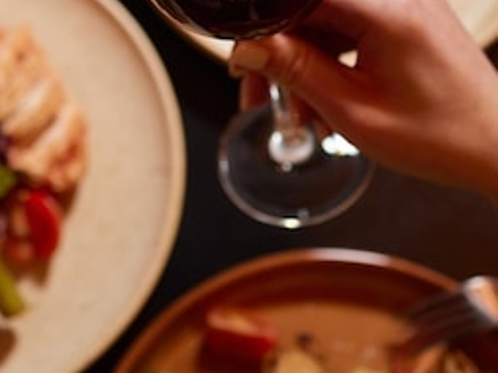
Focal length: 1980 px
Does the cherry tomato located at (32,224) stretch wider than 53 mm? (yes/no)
No

